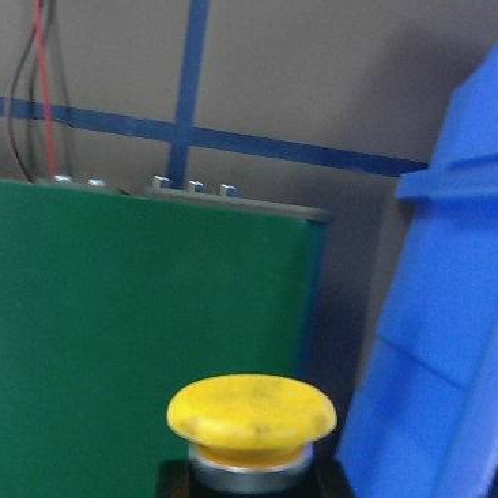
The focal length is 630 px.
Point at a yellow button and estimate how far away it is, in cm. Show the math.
Position in the image: (249, 421)
Opposite edges: (168, 421), (335, 421)
Span in the image = 335 - 168 = 167 px
Physical span ≈ 4.0 cm
Depth = focal length · physical span / span in the image = 630 · 4.0 / 167 = 15.1 cm
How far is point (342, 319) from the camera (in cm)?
34.4
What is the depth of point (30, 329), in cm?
26.5
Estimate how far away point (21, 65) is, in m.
0.322
